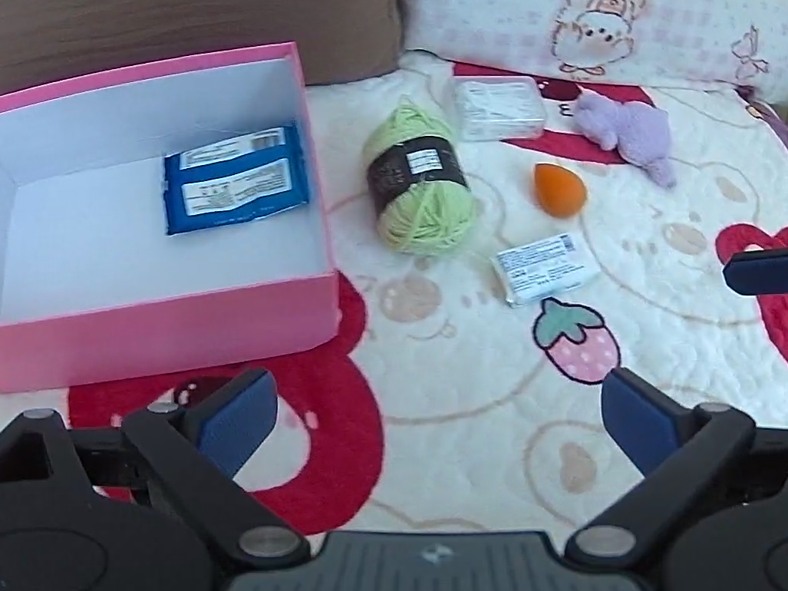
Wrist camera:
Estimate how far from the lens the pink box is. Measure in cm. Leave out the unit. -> 39.3
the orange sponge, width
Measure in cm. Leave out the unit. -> 4.8
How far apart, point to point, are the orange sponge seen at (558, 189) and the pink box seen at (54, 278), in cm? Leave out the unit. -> 42.9
